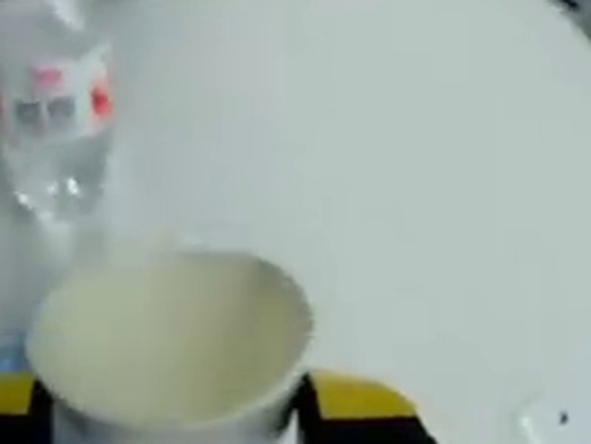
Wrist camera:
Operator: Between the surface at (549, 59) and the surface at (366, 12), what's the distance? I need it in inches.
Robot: 11.3
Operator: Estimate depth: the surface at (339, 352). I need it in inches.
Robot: 9.8
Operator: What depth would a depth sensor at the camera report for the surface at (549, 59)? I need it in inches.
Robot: 21.8
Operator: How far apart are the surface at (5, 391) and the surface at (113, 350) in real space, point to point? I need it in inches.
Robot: 1.0
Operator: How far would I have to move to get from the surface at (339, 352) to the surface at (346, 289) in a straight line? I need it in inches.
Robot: 1.5
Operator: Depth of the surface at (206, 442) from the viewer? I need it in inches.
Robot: 3.4
